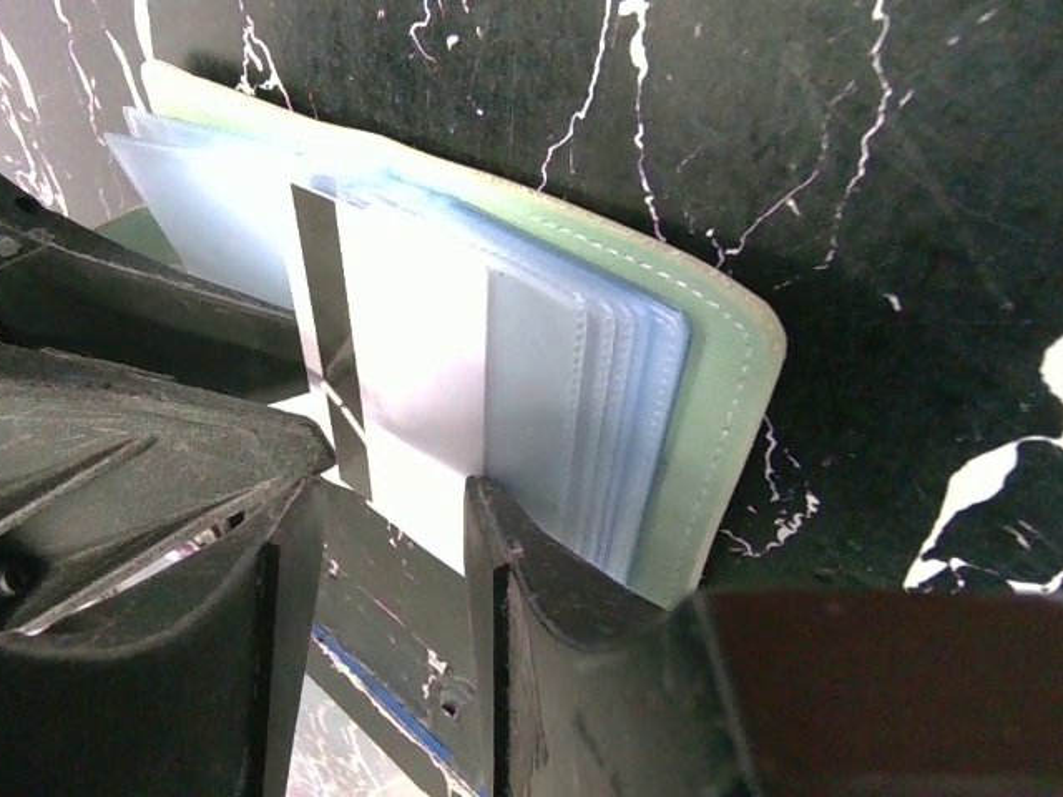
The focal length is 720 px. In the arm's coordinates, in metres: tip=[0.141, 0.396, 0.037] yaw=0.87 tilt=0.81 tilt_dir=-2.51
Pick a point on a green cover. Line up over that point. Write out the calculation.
Green cover: at (736, 332)
Where the gripper would land: (436, 457)
Offset right in the picture: about 0.051 m
Offset up in the picture: about 0.056 m
Picture right, in the arm's axes = (cos(yaw), sin(yaw)) = (cos(0.87), sin(0.87)) = (0.645, 0.764)
Picture up, in the arm's axes = (-sin(yaw), cos(yaw)) = (-0.764, 0.645)
Move = offset right * picture right + offset up * picture up = 0.051 * (0.645, 0.764) + 0.056 * (-0.764, 0.645) = (-0.010, 0.075) m
New position = tip + move = (0.141, 0.396) + (-0.010, 0.075) = (0.131, 0.471) m
Length of the move = sqrt((-0.010)^2 + 0.075^2) = 0.076 m
Lined up before the move (within 0.02 m)? 0.076 >= 0.02, so no
